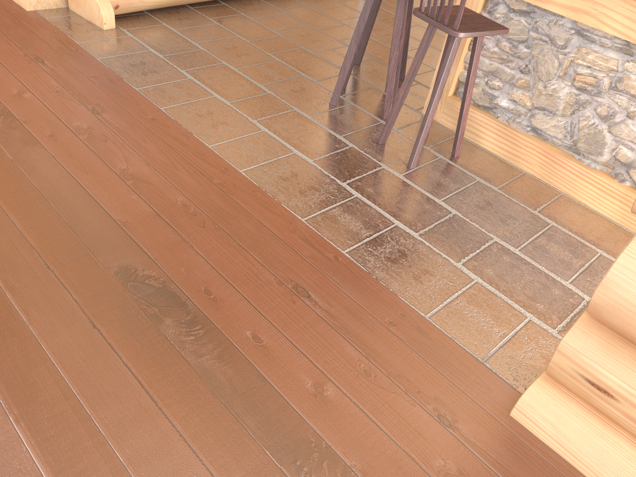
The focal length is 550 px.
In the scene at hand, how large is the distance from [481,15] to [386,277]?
5.61ft

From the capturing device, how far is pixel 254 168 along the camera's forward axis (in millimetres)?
3145

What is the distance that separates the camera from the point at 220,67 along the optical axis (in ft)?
13.5

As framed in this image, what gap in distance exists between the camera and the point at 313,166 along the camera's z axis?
3.26 meters

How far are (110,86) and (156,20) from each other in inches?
52.1

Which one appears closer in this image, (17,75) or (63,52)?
(17,75)

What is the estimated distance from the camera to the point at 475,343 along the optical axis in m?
2.37

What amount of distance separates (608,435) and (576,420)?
11cm

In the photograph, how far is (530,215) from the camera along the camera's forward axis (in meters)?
3.23

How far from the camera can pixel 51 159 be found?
2.90 metres

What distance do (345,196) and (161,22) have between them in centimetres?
265

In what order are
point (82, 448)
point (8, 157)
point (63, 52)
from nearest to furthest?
point (82, 448) < point (8, 157) < point (63, 52)

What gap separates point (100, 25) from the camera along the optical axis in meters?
4.29

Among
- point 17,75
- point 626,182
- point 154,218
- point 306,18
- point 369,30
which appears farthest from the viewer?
point 306,18

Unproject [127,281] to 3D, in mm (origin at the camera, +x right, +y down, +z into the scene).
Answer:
(-803, 182, 2323)

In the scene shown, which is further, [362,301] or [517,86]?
[517,86]

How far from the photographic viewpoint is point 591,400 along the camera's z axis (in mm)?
1963

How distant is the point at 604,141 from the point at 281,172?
1919mm

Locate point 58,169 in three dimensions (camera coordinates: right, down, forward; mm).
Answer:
(-1340, -357, 2839)

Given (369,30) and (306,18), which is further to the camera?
(306,18)

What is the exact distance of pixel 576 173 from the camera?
3.40 meters

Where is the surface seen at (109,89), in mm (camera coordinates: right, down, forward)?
(-1358, -971, 3579)

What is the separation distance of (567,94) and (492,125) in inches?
20.4
